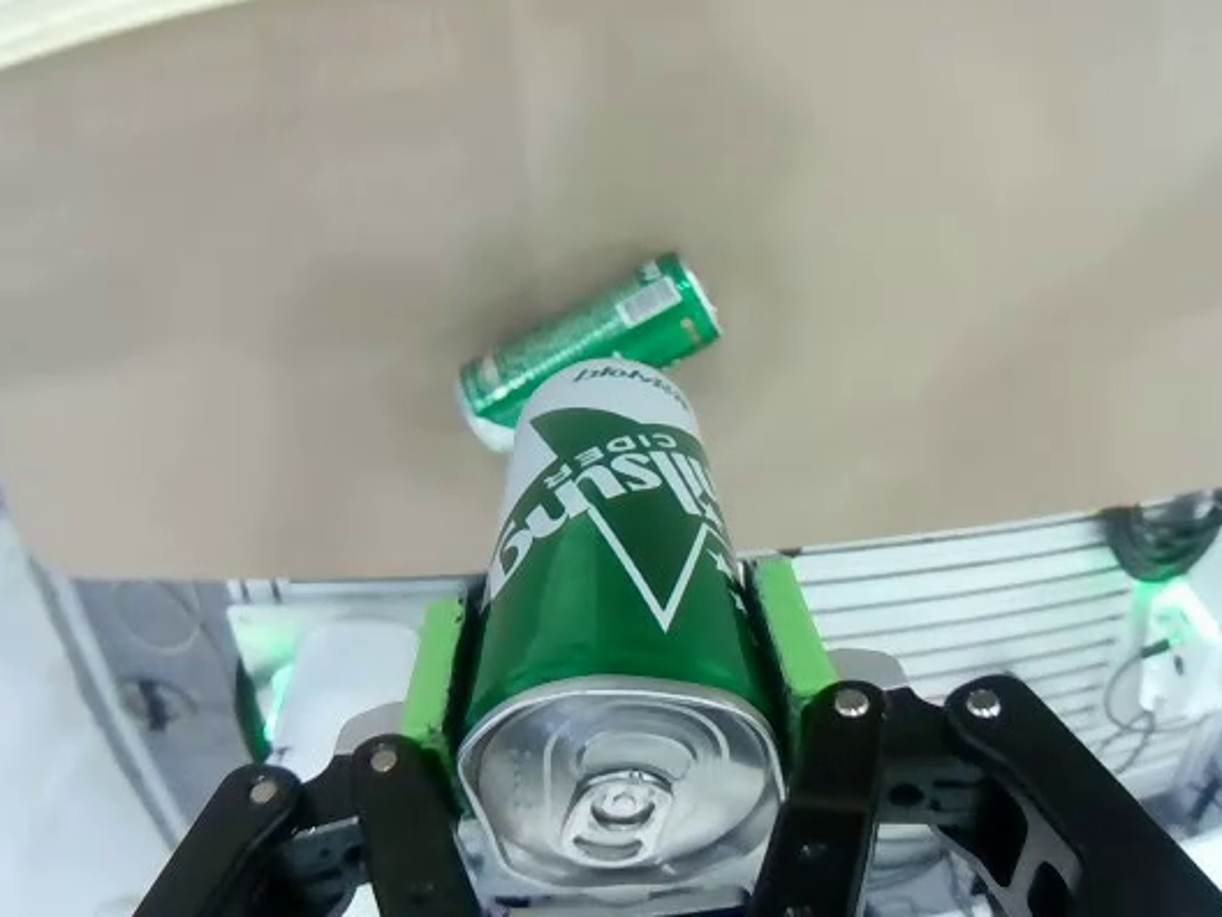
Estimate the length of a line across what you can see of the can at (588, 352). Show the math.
True size ≈ 13.6 cm
Edge pixels: (468, 421), (702, 289)
Size in the image = sqrt((702 - 468)^2 + (421 - 289)^2) = 269 px
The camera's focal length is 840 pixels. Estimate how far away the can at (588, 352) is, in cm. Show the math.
Depth = focal length * true size / size in the image = 840 * 13.6 / 269 = 42.5 cm
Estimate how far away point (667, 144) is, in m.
0.420
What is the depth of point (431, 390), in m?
0.448
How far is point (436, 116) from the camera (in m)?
0.406
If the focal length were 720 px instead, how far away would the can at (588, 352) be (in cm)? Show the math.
Depth = focal length * true size / size in the image = 720 * 13.6 / 269 = 36.4 cm
